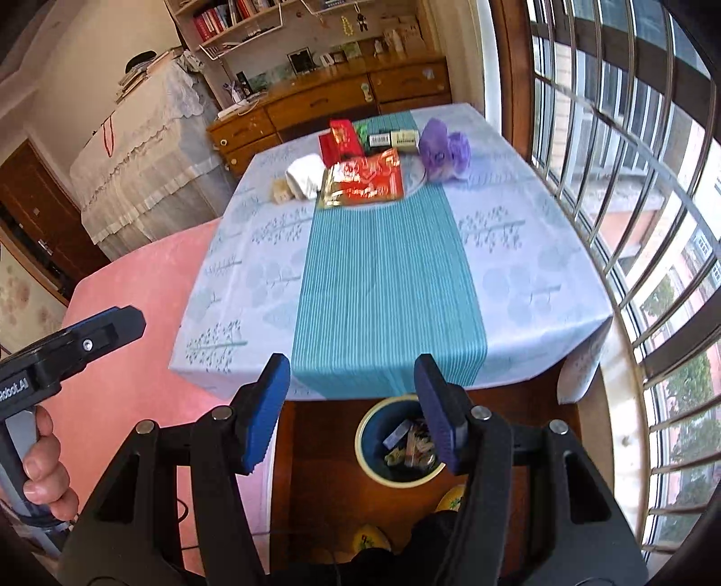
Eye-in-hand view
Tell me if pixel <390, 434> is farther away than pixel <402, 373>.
Yes
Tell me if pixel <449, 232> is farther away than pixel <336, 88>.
No
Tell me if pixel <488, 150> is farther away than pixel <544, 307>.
Yes
